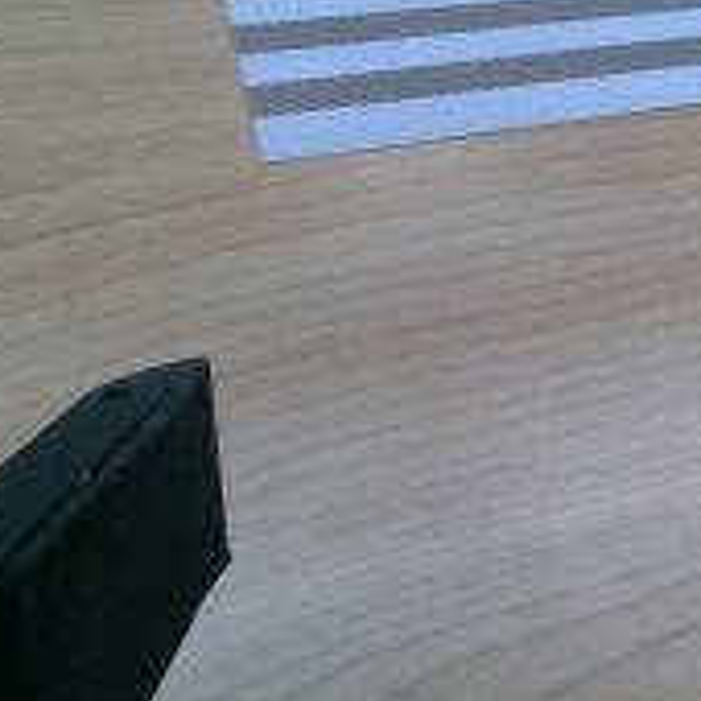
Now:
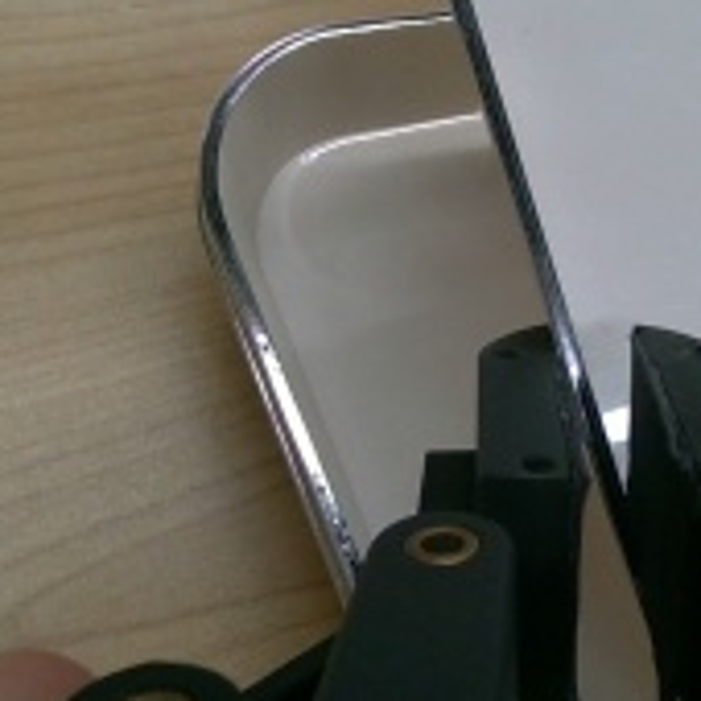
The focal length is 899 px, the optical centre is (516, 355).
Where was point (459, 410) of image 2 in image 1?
out of view
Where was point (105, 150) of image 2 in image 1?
out of view
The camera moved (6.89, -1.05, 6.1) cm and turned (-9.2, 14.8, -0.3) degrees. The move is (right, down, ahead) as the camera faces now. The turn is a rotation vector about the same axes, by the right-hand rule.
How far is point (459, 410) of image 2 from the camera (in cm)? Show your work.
In image 1: out of view, so can't triangulate
Estimated depth: about 14.2 cm
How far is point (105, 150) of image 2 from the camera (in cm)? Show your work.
In image 1: out of view, so can't triangulate
Estimated depth: about 14.1 cm
